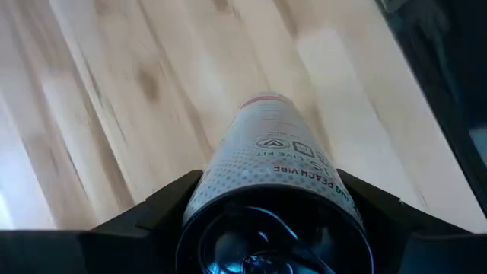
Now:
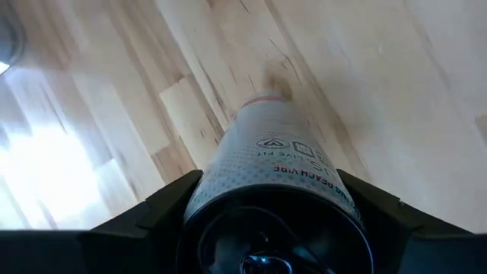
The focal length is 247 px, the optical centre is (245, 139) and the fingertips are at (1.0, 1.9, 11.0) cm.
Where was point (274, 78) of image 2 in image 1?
[145, 75]
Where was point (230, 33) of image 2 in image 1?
[112, 35]
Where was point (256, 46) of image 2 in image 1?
[131, 46]
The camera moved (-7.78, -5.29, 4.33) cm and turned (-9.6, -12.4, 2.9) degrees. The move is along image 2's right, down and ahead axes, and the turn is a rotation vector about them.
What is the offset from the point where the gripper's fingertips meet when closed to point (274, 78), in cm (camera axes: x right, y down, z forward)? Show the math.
Same point in image 1: (145, 75)
Lens distortion: small
Without the rotation = (145, 75) rotated by (9.6, 12.4, -2.9) degrees = (195, 38)
Shift in x = 195 - 274 = -79 px
Pixels from centre = 195 - 245 = -50 px
Depth = (focal length · move right - pixels from centre · move ahead) / shift = (247 · (-7.78) - (-50) · 4.33) / (-79) = (-1921.66 - (-216.5)) / (-79) = -1705.16 / (-79) = 21.6 cm
Right of the camera = (x - centre x) · depth / focal length = (274 - 245) · 21.6 / 247 = 2.5 cm
Down from the camera = (y - centre y) · depth / focal length = (78 - 139) · 21.6 / 247 = -5.3 cm
Offset = (right, down, depth) - fingertips = (2.5, -5.3, 21.6) - (1.0, 1.9, 11.0) = (1.5, -7.2, 10.6) cm
Would closing now pinch that exact spot? no
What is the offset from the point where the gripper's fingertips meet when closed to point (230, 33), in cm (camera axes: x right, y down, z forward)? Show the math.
Same point in image 1: (112, 35)
Lens distortion: small
Without the rotation = (112, 35) rotated by (9.6, 12.4, -2.9) degrees = (161, 0)
Shift in x = 161 - 230 = -69 px
Pixels from centre = 161 - 245 = -84 px
Depth = (focal length · move right - pixels from centre · move ahead) / shift = (247 · (-7.78) - (-84) · 4.33) / (-69) = (-1921.66 - (-363.72)) / (-69) = -1557.94 / (-69) = 22.6 cm
Right of the camera = (x - centre x) · depth / focal length = (230 - 245) · 22.6 / 247 = -1.4 cm
Down from the camera = (y - centre y) · depth / focal length = (33 - 139) · 22.6 / 247 = -9.7 cm
Offset = (right, down, depth) - fingertips = (-1.4, -9.7, 22.6) - (1.0, 1.9, 11.0) = (-2.4, -11.6, 11.6) cm
Would closing now pinch that exact spot? no
